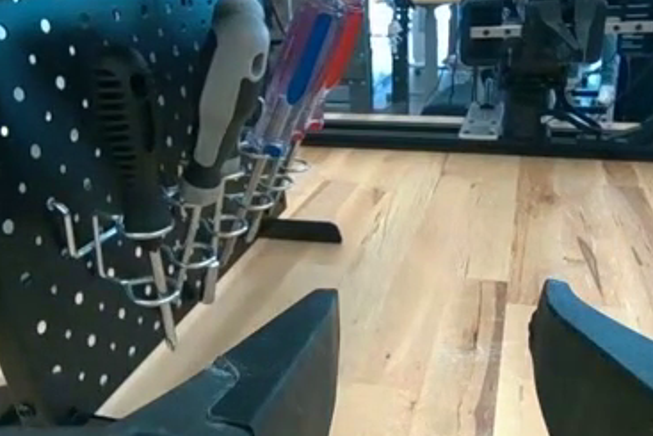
Q: how far till the fingertips are even with the black-handled screwdriver at (123,79)
Use cm. Round it. Just the number.
A: 14
Q: how far till the fingertips are even with the peg board at (4,40)
Use cm. Round it. Just the number.
A: 14
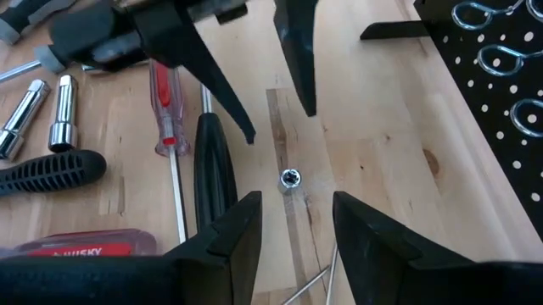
Q: how far till the fingertips are even with the black handle at (59,172)
Use cm. Round it. Just the number.
A: 6
Q: how far till the fingertips are even with the Husky red-handled screwdriver at (166,96)
Use cm. Round it. Just the number.
A: 12
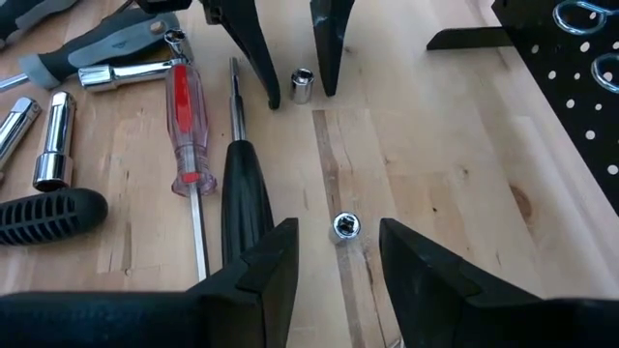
Q: how far till the fingertips are even with the black handle at (45,217)
Use cm. Round it. Just the number.
A: 4
Q: how far till the fingertips are even with the red-handled screwdriver at (194,184)
Use cm. Round it. Just the number.
A: 7
